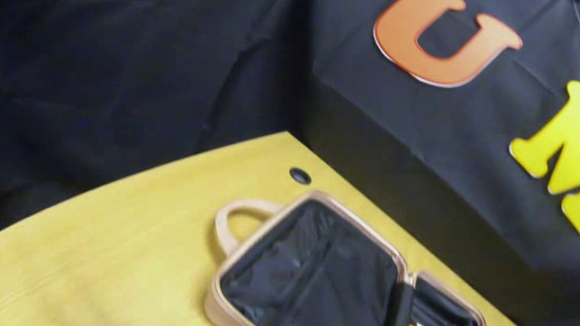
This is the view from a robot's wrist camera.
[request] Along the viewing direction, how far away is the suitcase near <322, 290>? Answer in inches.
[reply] Approx. 11.9 inches
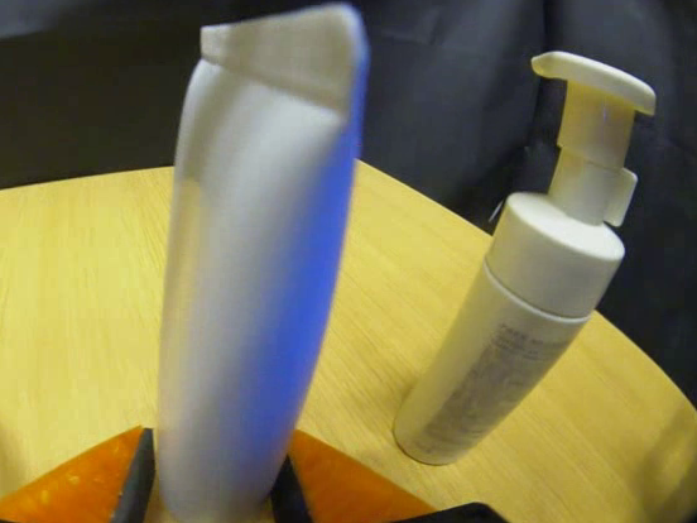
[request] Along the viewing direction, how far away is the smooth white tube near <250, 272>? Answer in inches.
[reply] Approx. 2.5 inches
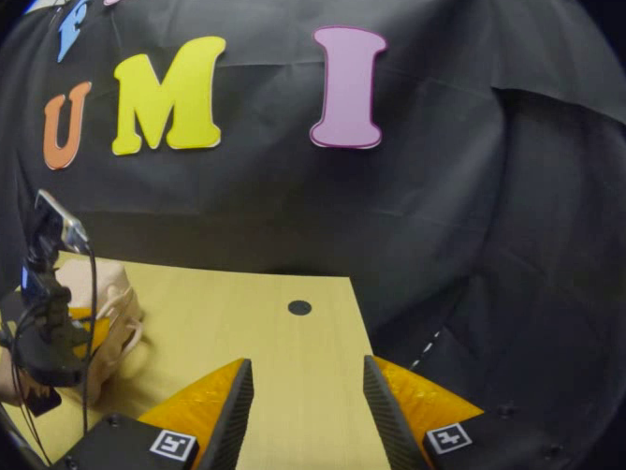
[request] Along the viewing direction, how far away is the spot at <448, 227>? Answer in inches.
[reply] Approx. 32.8 inches
